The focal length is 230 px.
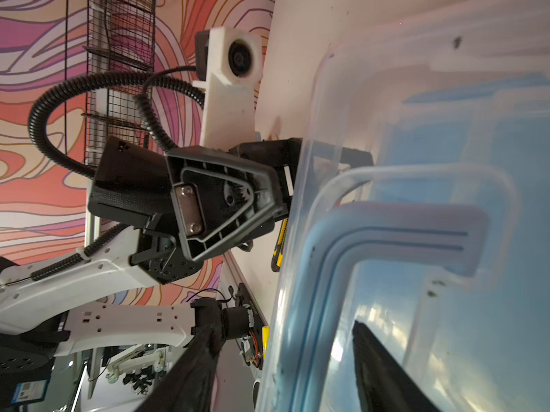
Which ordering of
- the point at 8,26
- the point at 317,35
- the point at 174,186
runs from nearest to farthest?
the point at 174,186 → the point at 317,35 → the point at 8,26

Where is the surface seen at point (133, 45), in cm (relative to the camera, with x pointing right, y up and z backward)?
(-33.3, 35.5, -55.2)

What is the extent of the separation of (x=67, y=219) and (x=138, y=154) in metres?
0.583

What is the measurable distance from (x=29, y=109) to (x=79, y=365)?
0.524 metres

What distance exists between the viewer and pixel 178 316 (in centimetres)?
43.6

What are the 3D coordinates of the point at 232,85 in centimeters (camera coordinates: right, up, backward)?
(-3.0, 8.2, -16.7)

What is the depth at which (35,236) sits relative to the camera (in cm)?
59.7

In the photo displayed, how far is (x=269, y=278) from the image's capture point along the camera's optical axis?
0.495 meters

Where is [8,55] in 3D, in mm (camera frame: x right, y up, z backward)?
(-553, 295, -491)

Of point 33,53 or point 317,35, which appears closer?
point 317,35

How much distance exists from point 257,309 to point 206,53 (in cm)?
49.0

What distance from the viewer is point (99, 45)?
0.521m

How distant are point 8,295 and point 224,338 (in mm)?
328

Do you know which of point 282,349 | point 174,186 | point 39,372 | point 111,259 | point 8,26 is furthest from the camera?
point 8,26

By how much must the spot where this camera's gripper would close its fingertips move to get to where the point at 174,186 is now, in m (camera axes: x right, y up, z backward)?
(-0.061, 0.061, -0.045)

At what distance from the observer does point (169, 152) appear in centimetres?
13.6

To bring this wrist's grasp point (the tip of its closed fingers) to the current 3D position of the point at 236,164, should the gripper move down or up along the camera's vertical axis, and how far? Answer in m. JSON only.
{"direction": "up", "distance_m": 0.069}

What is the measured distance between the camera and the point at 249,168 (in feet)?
0.345

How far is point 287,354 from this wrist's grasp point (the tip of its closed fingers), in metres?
0.009

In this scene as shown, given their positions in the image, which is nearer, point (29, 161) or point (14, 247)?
point (29, 161)

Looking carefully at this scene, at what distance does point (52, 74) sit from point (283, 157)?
0.641 metres

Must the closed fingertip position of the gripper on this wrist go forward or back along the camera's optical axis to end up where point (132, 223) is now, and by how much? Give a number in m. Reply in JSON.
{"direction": "forward", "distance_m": 0.123}

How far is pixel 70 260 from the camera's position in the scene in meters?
0.266

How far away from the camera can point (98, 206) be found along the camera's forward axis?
0.199 meters

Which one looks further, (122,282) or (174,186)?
(122,282)

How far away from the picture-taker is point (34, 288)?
0.274m
